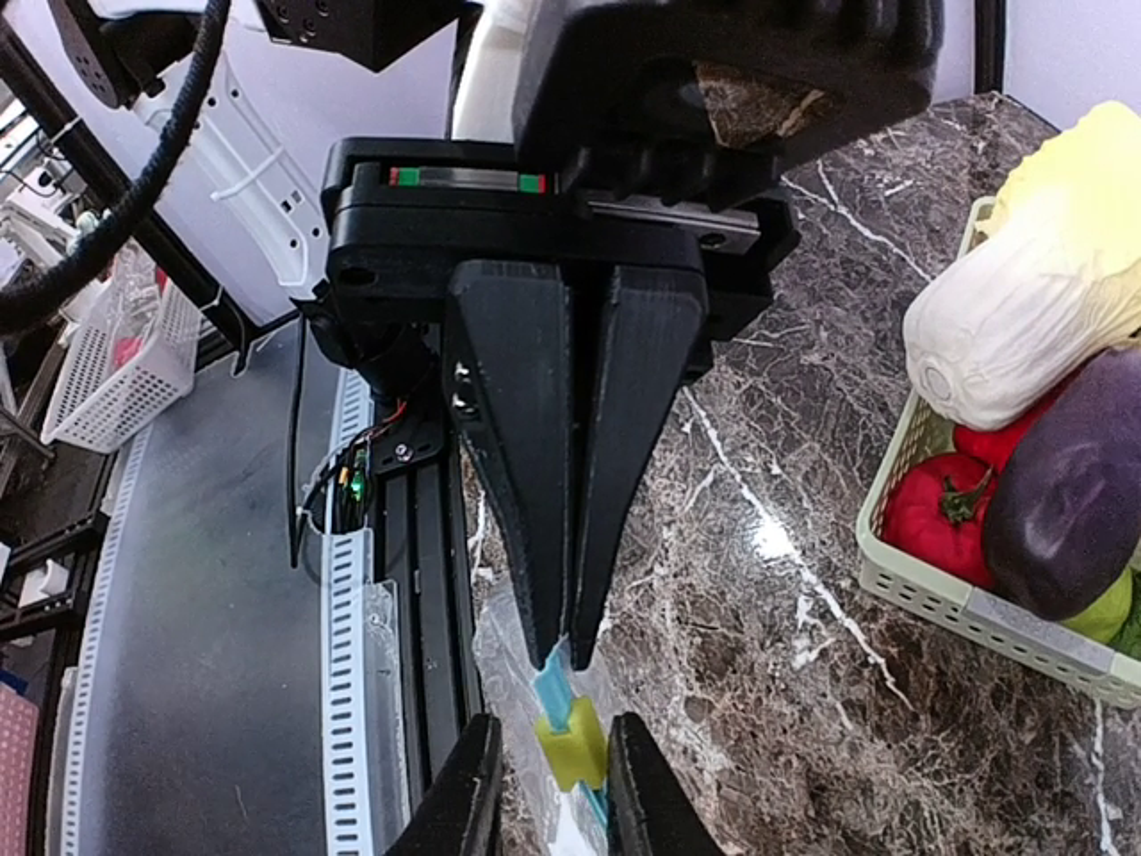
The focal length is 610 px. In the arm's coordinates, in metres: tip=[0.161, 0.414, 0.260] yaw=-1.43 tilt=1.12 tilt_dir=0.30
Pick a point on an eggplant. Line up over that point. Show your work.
Eggplant: at (1063, 516)
Spot straight below the gripper: (555, 739)
Offset right in the picture ≈ 0.168 m
Offset up in the picture ≈ 0.065 m
Picture right, in the arm's axes = (cos(yaw), sin(yaw)) = (cos(-1.43), sin(-1.43)) = (0.140, -0.990)
Picture up, in the arm's axes = (-sin(yaw), cos(yaw)) = (0.990, 0.140)
Move = offset right × picture right + offset up × picture up = 0.168 × (0.140, -0.990) + 0.065 × (0.990, 0.140) = (0.088, -0.157) m
New position = tip + move = (0.161, 0.414) + (0.088, -0.157) = (0.249, 0.257) m
Length of the move = √(0.088² + (-0.157)²) = 0.180 m
Lined up before the move (within 0.02 m)? 0.180 ≥ 0.02, so no
